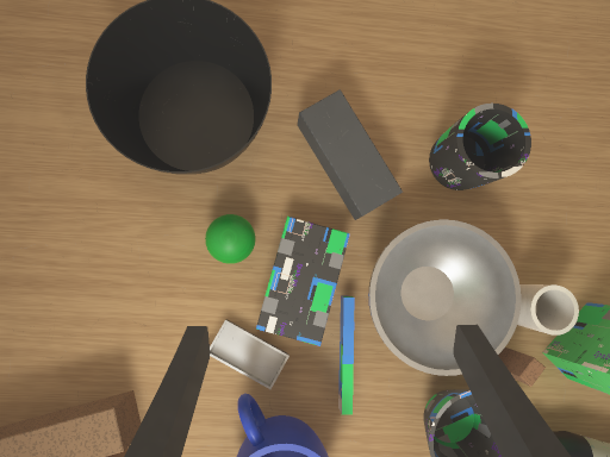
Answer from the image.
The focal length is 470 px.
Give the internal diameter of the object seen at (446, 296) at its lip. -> About 0.12 metres
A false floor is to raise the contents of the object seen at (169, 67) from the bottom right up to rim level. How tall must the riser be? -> About 0.08 metres
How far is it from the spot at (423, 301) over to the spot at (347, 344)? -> About 0.08 metres
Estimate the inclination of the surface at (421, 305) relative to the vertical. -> About 90°
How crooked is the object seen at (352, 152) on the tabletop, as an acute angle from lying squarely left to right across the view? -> About 59°
